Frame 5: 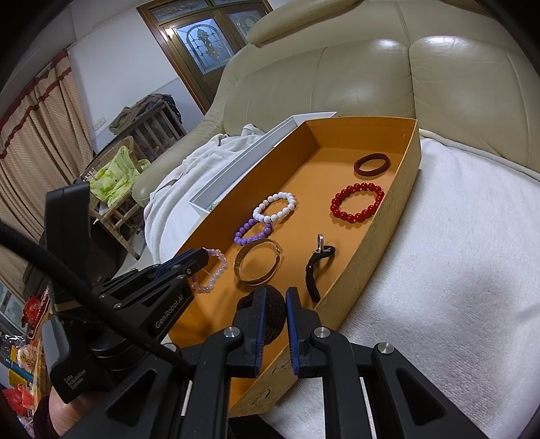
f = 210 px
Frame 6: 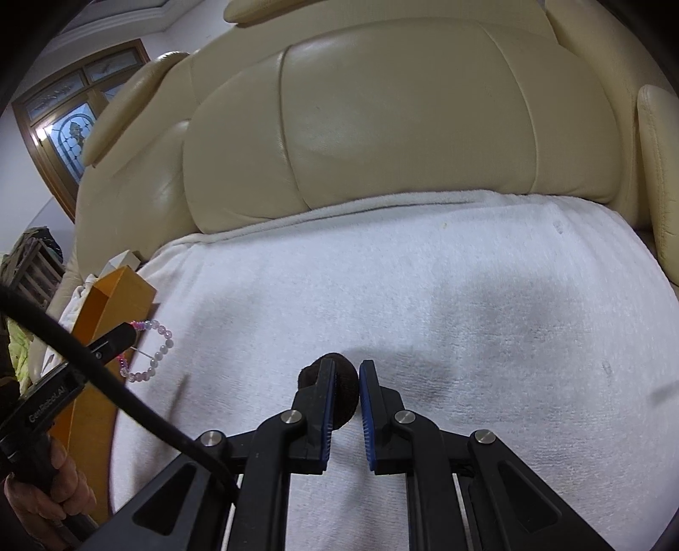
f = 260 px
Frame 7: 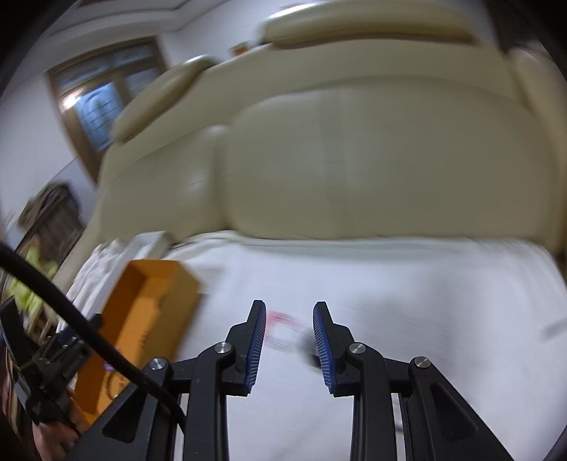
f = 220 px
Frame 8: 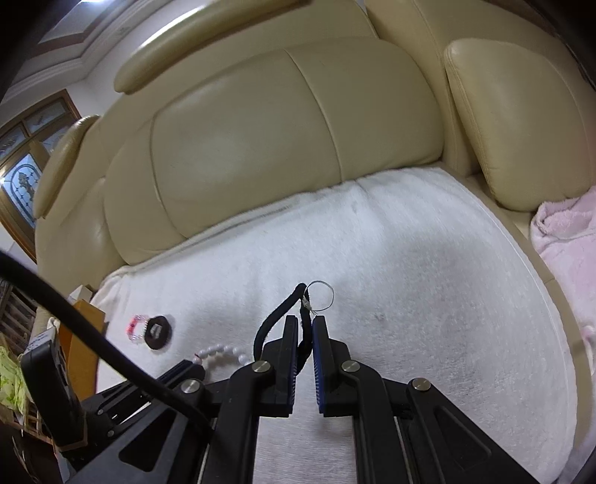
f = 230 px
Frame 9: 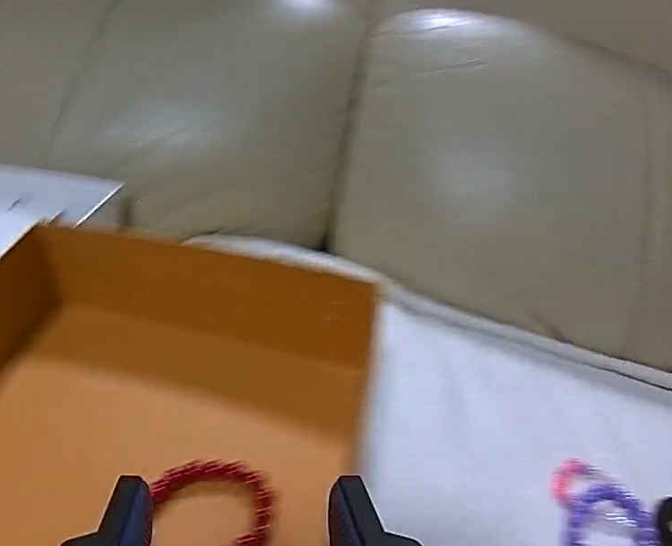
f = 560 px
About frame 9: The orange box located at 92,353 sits 286 mm from the camera.
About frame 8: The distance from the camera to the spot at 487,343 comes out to 124 mm.
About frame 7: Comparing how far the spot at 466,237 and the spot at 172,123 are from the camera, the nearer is the spot at 466,237.
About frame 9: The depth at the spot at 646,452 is 316 mm.
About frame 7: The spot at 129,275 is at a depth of 371 mm.
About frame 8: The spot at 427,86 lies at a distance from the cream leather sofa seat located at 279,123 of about 278 mm.
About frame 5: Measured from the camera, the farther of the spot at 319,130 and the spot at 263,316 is the spot at 319,130.
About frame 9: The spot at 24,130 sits 414 mm from the camera.
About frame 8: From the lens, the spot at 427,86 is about 267 mm away.
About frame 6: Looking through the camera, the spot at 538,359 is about 124 mm away.
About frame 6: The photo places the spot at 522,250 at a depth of 177 mm.
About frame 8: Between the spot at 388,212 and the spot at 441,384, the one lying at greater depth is the spot at 388,212.
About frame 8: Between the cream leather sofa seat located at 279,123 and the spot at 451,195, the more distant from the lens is the cream leather sofa seat located at 279,123.
